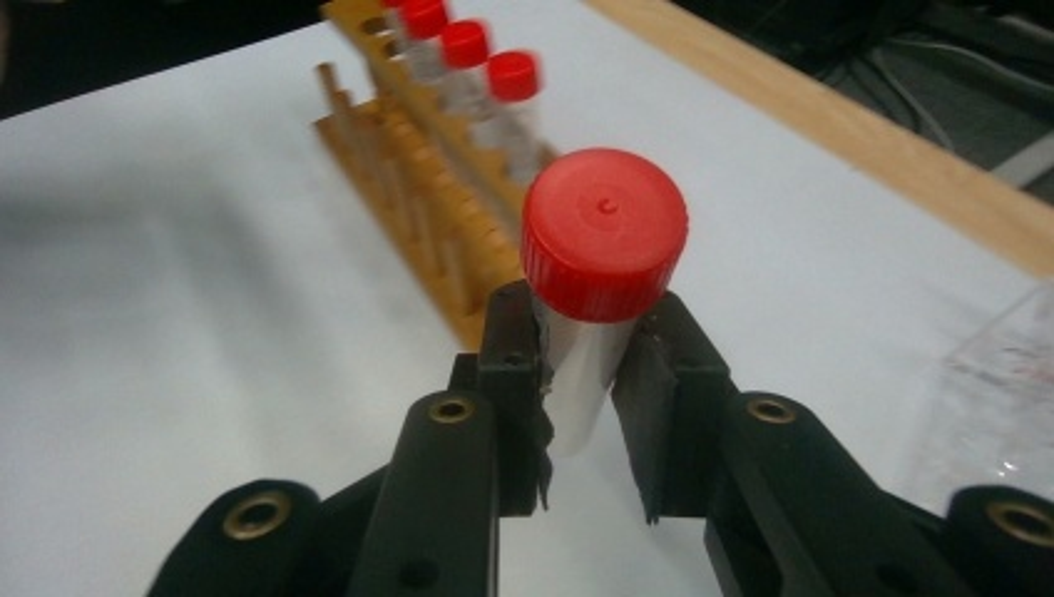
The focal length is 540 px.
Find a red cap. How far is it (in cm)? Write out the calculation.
Location: (605, 215)
Endpoints: (605, 150), (605, 322)
Size in the image = 322 - 150 = 172 px
Physical size ≈ 1.8 cm
Distance = focal length * physical size / size in the image = 540 * 1.8 / 172 = 5.7 cm
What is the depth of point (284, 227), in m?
0.33
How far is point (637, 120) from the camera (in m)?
0.39
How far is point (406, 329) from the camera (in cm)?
28.7
